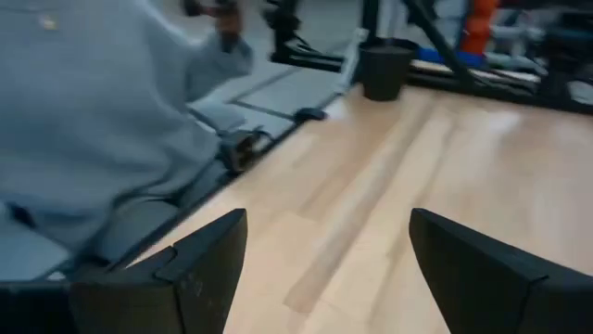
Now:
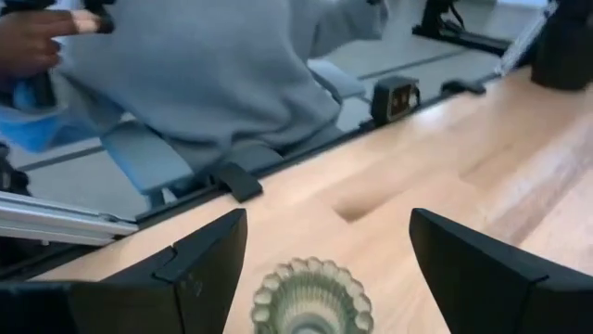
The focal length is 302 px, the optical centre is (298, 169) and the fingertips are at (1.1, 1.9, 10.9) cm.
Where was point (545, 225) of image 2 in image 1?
[358, 242]
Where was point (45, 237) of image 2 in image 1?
out of view
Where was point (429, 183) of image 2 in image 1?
[275, 227]
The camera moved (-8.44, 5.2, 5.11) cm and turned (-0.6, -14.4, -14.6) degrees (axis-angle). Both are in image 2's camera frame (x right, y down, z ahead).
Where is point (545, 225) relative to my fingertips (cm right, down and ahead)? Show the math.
Same point in image 1: (358, 242)
Lens distortion: small
With the camera's turn undone = (358, 242) rotated by (0.6, 14.4, 14.6) degrees = (419, 268)
Shift in x = 419 - 545 = -126 px
Pixels from centre = 419 - 298 = 121 px
Depth = (focal length · move right - pixels from centre · move ahead) / shift = (302 · (-8.44) - 121 · 5.11) / (-126) = (-2548.88 - 618.31) / (-126) = -3167.19 / (-126) = 25.1 cm
Right of the camera ≈ 20.8 cm
Down from the camera ≈ 4.7 cm
Offset = (right, down, depth) - fingertips = (20.8, 4.7, 25.1) - (1.1, 1.9, 10.9) = (19.7, 2.8, 14.2) cm
Is that point where the fingertips would close? no
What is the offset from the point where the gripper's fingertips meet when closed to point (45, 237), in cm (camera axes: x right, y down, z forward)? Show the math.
Same point in image 1: out of view, so can't triangulate
Depth ≈ 20.1 cm
Right of the camera ≈ -17.0 cm
Down from the camera ≈ 4.6 cm
Offset = (right, down, depth) - fingertips = (-17.0, 4.6, 20.1) - (1.1, 1.9, 10.9) = (-18.1, 2.7, 9.2) cm
Is that point where the fingertips would close? no
